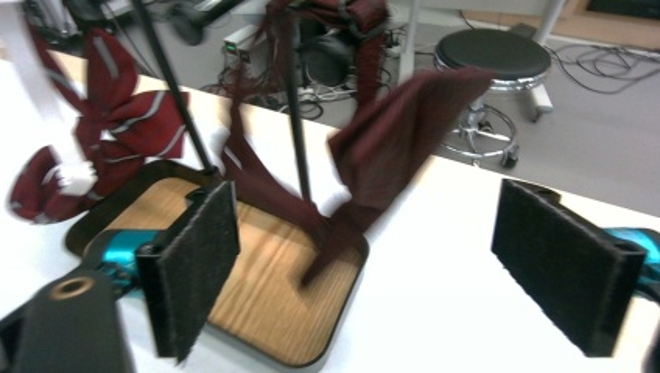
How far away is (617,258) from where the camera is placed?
61 mm

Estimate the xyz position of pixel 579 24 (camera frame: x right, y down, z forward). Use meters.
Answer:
(1.429, -0.930, 1.910)

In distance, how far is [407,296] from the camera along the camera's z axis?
0.235 meters

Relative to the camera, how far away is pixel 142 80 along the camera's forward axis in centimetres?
45.5

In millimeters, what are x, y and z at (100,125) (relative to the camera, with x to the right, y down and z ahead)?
(-153, -41, 224)

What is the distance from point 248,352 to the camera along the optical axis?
199mm

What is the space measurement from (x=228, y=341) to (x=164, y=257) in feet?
0.546

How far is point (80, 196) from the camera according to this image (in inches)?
7.62

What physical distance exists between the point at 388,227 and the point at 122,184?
0.698 feet

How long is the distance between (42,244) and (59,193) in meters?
0.115

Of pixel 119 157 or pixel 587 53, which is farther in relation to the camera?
pixel 587 53

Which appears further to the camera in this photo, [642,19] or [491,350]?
[642,19]

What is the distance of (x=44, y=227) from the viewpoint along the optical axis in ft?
0.892

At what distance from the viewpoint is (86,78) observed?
21.1cm

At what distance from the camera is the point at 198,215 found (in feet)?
0.253

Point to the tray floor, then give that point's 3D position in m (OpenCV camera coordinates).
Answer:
[257, 286], at (-0.048, 0.068, 0.229)

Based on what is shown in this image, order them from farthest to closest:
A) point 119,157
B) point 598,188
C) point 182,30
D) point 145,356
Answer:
1. point 598,188
2. point 119,157
3. point 145,356
4. point 182,30

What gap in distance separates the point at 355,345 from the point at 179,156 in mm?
219
